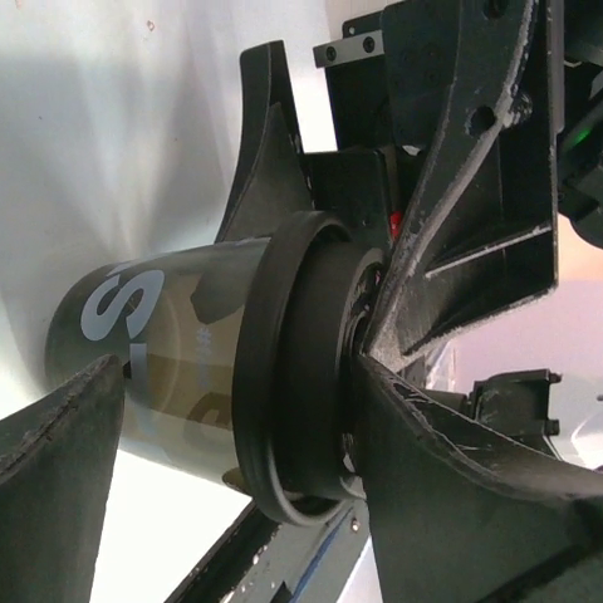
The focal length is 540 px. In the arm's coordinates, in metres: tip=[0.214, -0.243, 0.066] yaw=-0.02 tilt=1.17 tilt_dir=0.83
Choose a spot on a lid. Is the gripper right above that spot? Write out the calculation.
Lid: at (297, 364)
Where the gripper would land: (67, 343)
Error right in the image ≈ -0.017 m (as if seen from straight overhead; perspective puts the point's pixel right of the landing spot)
Error up in the image ≈ 0.008 m (as if seen from straight overhead; perspective puts the point's pixel below the landing spot)
Image right, in the arm's axes = (cos(yaw), sin(yaw)) = (cos(-0.02), sin(-0.02)) = (1.000, -0.020)
Image up, in the arm's axes = (-sin(yaw), cos(yaw)) = (0.020, 1.000)
Move = error right × image right + error up × image up = -0.017 × (1.000, -0.020) + 0.008 × (0.020, 1.000) = (-0.017, 0.008) m
New position = tip + move = (0.214, -0.243) + (-0.017, 0.008) = (0.197, -0.235) m
Distance to move = √((-0.017)² + 0.008²) = 0.019 m
Lined up (within 0.02 m)? 0.019 < 0.02, so yes
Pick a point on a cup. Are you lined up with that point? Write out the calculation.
Cup: at (168, 352)
Where the gripper would land: (67, 343)
Error right in the image ≈ -0.021 m (as if seen from straight overhead; perspective puts the point's pixel right of the landing spot)
Error up in the image ≈ 0.008 m
Image right, in the arm's axes = (cos(yaw), sin(yaw)) = (cos(-0.02), sin(-0.02)) = (1.000, -0.020)
Image up, in the arm's axes = (-sin(yaw), cos(yaw)) = (0.020, 1.000)
Move = error right × image right + error up × image up = -0.021 × (1.000, -0.020) + 0.008 × (0.020, 1.000) = (-0.021, 0.008) m
New position = tip + move = (0.214, -0.243) + (-0.021, 0.008) = (0.193, -0.235) m
Distance to move = √((-0.021)² + 0.008²) = 0.022 m
Lined up (within 0.02 m)? 0.022 ≥ 0.02, so no
